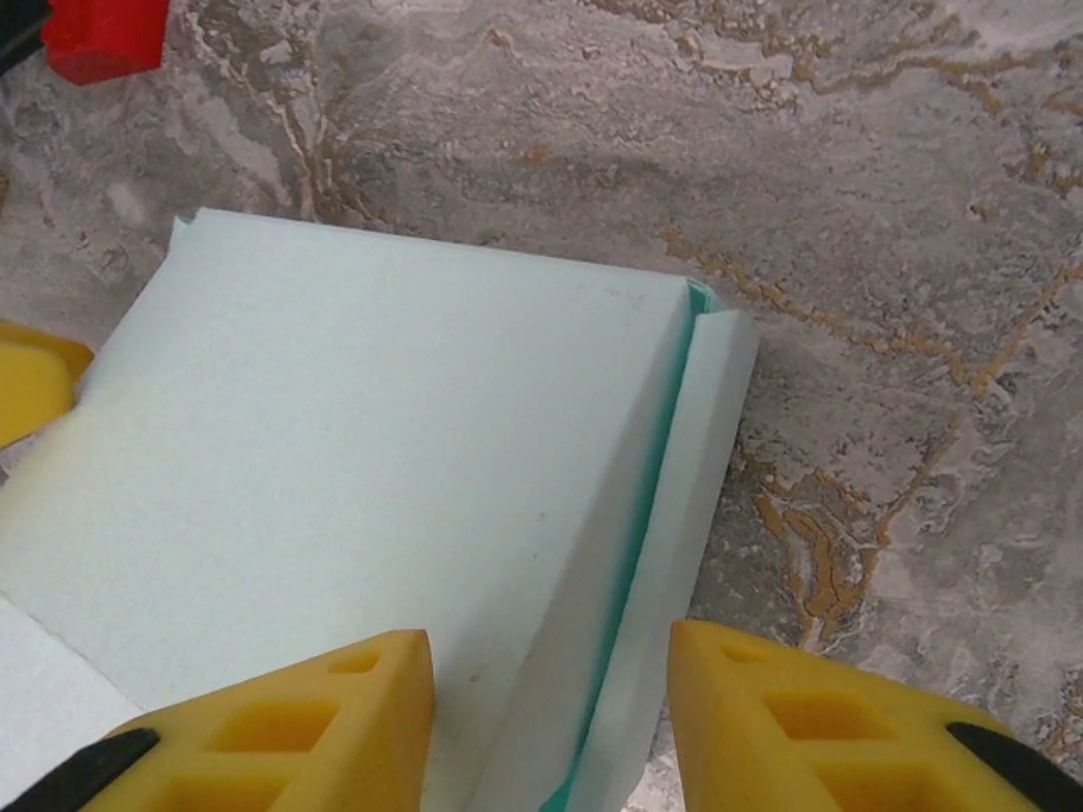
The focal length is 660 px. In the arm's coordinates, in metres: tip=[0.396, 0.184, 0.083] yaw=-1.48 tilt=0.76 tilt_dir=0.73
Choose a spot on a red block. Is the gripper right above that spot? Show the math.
Red block: at (98, 41)
Spot straight below the gripper: (576, 645)
Error right in the picture ≈ -0.220 m
Error up in the picture ≈ 0.206 m
Picture right, in the arm's axes = (cos(yaw), sin(yaw)) = (cos(-1.48), sin(-1.48)) = (0.091, -0.996)
Picture up, in the arm's axes = (-sin(yaw), cos(yaw)) = (0.996, 0.091)
Move = error right × picture right + error up × picture up = -0.220 × (0.091, -0.996) + 0.206 × (0.996, 0.091) = (0.185, 0.238) m
Target = tip + move = (0.396, 0.184) + (0.185, 0.238) = (0.581, 0.422) m
Distance to move = √(0.185² + 0.238²) = 0.301 m
Lined up (within 0.02 m)? 0.301 ≥ 0.02, so no
